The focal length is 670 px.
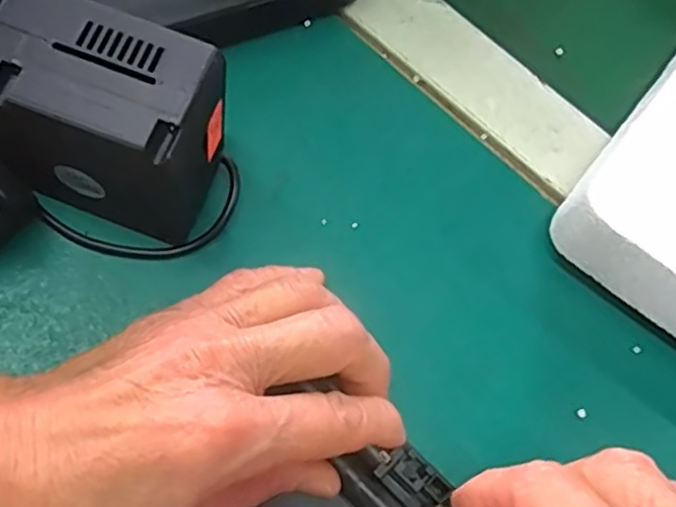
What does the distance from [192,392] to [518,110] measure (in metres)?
0.203

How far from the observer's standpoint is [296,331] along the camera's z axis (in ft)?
0.681

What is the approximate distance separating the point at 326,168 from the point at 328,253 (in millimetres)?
39

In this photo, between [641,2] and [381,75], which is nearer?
[381,75]

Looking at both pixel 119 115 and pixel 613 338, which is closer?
pixel 119 115

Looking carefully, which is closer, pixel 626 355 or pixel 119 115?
pixel 119 115

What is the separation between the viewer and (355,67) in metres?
0.314

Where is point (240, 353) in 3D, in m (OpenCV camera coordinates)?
(-0.030, 0.030, 0.198)

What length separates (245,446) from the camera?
0.182m

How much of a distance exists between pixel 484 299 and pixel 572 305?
0.035 metres

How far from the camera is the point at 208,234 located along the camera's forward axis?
0.866 ft

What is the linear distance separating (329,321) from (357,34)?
162 mm

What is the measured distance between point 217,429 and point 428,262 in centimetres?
12.9

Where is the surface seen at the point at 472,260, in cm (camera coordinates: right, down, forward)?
(5.2, 0.4, 28.3)

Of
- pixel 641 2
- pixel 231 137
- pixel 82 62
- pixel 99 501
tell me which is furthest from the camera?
pixel 641 2

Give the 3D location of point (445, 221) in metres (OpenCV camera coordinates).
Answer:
(0.042, -0.012, 0.290)

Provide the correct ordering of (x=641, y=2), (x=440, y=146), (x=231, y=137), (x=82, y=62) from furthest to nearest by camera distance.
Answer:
(x=641, y=2) > (x=440, y=146) > (x=231, y=137) > (x=82, y=62)

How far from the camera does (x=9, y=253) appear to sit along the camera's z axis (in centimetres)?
25.0

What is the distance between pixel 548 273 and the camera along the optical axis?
28.6 centimetres

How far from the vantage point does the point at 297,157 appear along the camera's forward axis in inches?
11.35

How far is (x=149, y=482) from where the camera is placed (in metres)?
0.183

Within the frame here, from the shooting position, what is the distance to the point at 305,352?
20.6 centimetres

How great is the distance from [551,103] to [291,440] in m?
0.203
